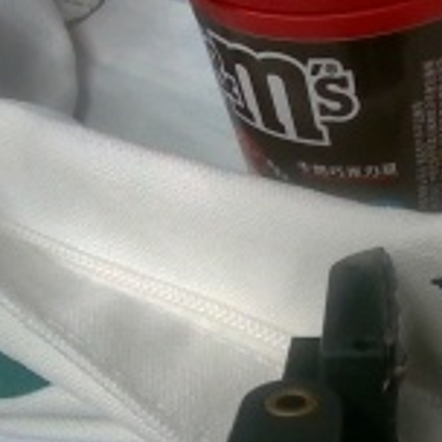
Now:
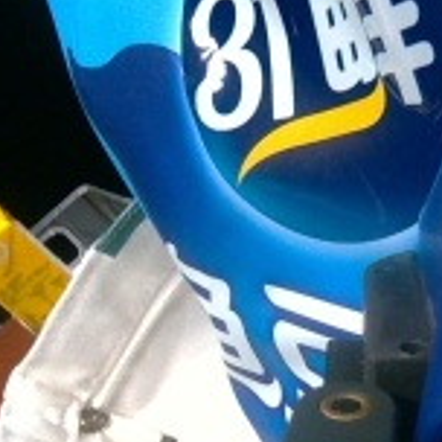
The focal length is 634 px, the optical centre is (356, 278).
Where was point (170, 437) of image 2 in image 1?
out of view
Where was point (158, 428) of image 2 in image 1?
out of view
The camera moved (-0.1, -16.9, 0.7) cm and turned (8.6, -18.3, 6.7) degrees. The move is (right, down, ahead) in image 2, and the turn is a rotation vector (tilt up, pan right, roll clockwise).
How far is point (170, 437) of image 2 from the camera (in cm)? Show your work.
Same point in image 1: out of view, so can't triangulate
Depth ≈ 23.5 cm
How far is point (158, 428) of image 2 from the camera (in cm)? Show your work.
Same point in image 1: out of view, so can't triangulate
Depth ≈ 23.7 cm
